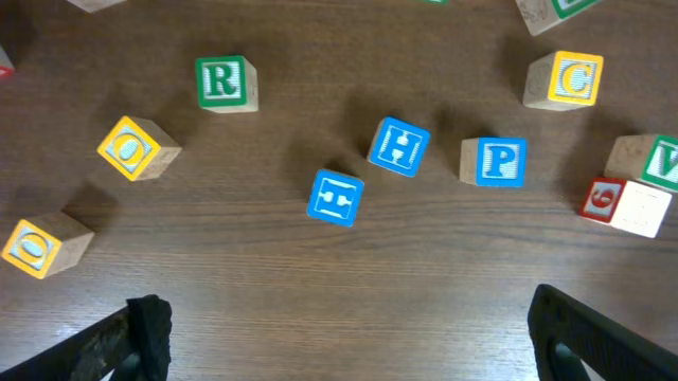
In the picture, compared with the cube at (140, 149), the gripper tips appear lower.
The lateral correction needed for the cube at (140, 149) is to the left.
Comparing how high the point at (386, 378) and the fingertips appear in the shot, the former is lower.
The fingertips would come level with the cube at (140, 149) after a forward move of 134 mm.
